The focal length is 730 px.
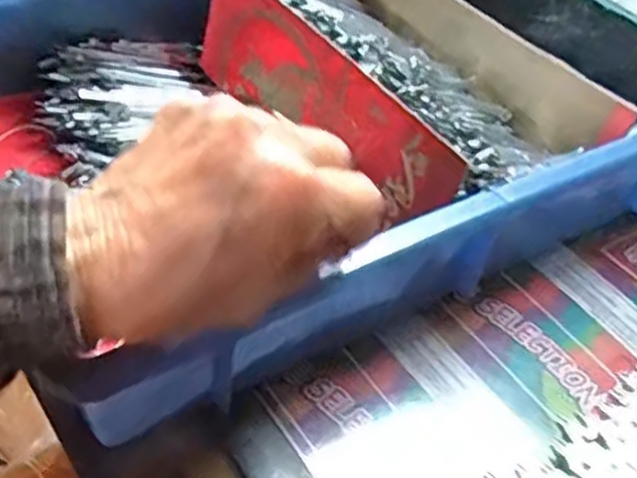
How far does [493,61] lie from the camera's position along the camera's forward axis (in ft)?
1.547

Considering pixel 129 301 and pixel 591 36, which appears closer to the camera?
pixel 129 301

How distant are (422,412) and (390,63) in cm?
19.3

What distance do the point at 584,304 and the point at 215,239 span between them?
0.268 metres

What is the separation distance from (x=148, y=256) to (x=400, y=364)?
0.619ft

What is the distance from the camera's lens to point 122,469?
315mm

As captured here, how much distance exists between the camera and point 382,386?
36.1 cm

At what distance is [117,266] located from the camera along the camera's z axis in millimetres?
218

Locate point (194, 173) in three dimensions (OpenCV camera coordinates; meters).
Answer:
(-0.038, -0.020, 0.225)

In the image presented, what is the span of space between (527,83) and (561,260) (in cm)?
10.7

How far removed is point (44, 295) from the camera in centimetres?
21.0

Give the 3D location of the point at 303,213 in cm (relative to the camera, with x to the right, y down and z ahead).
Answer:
(-0.5, -0.8, 22.7)

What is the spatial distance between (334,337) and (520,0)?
1.041ft

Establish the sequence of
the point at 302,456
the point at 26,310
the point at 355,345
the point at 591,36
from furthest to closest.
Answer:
the point at 591,36
the point at 355,345
the point at 302,456
the point at 26,310

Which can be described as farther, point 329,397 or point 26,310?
point 329,397

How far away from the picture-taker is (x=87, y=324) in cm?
22.0

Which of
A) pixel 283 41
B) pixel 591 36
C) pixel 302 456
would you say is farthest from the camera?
pixel 591 36

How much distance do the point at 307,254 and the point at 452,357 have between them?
0.165m

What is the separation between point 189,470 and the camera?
308 millimetres

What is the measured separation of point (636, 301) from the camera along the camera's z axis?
1.389 feet

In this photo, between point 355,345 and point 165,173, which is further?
point 355,345

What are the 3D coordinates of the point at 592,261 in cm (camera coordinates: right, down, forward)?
(16.1, 1.5, 44.1)

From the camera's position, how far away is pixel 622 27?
50.7 cm
